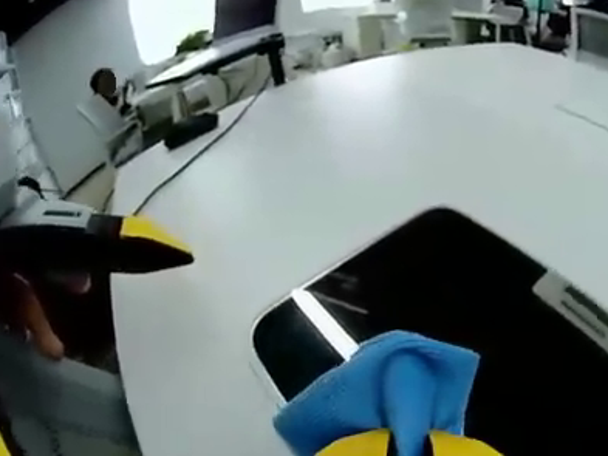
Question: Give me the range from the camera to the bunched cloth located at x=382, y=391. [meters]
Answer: 0.107

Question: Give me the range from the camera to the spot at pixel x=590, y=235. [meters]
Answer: 0.165

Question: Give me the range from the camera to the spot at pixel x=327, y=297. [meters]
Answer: 0.181

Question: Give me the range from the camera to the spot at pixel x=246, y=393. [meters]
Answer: 0.154

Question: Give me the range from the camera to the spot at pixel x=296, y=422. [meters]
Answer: 0.119

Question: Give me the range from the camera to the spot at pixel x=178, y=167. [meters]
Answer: 0.431

